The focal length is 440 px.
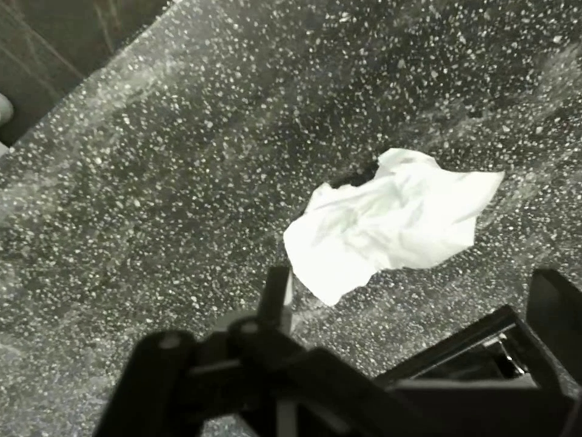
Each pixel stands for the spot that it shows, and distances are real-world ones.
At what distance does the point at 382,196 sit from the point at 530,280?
18.0cm

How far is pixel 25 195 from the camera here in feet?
0.871

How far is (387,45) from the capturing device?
0.223 meters

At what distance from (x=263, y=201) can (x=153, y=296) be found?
10.7 centimetres

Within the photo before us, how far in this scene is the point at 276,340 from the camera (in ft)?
0.362

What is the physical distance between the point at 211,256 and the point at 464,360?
8.44 inches

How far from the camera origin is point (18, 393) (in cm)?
36.6

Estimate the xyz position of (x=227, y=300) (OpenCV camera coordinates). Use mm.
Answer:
(-44, 58, 318)

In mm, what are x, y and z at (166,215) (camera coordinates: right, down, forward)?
(-75, -2, 277)

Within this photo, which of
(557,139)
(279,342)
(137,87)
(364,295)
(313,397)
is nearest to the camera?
(313,397)

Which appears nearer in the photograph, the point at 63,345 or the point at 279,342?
the point at 279,342

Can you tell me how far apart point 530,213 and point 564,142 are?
0.053 metres

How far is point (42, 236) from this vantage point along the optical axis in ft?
0.926

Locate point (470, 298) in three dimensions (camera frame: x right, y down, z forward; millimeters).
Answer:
(137, 62, 330)

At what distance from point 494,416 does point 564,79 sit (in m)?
0.220

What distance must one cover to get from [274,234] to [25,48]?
1052 mm

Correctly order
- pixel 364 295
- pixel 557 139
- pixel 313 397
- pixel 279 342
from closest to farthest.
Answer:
pixel 313 397, pixel 279 342, pixel 557 139, pixel 364 295

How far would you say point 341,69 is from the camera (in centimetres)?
23.0

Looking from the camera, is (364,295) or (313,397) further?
(364,295)

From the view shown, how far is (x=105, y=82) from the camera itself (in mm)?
230

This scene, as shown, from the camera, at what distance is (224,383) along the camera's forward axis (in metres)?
0.114

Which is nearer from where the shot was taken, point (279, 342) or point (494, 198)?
point (279, 342)

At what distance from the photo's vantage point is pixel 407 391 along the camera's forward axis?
90mm
